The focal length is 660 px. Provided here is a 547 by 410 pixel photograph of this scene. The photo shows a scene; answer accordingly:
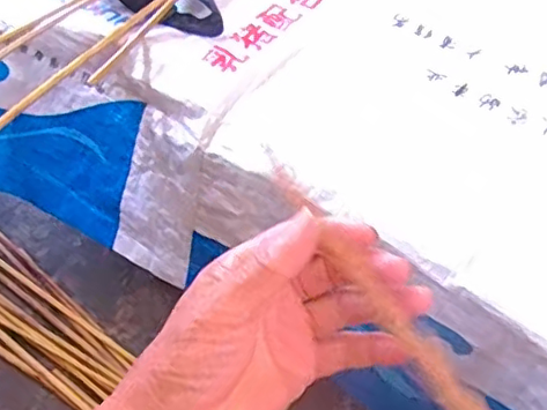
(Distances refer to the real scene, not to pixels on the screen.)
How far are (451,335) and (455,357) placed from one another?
0.019m

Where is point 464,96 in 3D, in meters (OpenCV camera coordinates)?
(0.182, -0.105, 0.636)

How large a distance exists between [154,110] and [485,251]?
0.345 m

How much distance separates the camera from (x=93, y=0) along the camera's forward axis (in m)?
0.675

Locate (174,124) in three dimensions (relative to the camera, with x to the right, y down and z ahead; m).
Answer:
(-0.100, -0.082, 0.652)

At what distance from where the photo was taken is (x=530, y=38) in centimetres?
67.3

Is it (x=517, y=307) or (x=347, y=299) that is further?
(x=517, y=307)

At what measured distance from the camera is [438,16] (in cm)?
69.9

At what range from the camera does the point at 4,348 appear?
82.0cm

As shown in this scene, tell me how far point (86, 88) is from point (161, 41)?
0.100 m

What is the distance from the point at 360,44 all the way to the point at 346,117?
0.102 m

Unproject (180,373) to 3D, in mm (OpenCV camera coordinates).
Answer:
(-39, 71, 281)

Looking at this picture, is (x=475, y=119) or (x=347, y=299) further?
(x=475, y=119)

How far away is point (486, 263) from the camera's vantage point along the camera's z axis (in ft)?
1.745

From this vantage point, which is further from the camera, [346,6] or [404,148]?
[346,6]

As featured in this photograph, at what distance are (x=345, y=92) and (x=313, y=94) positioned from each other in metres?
0.030

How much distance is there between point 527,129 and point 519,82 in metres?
0.060

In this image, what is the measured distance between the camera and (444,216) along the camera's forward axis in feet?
1.836

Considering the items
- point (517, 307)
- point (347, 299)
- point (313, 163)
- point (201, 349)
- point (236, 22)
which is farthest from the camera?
point (236, 22)

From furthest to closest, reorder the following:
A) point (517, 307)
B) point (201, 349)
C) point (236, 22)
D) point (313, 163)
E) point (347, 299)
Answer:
1. point (236, 22)
2. point (313, 163)
3. point (517, 307)
4. point (347, 299)
5. point (201, 349)

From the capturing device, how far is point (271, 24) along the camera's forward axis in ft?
2.310

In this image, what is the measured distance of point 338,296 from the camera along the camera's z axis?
0.331m

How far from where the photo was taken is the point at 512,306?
51.4cm
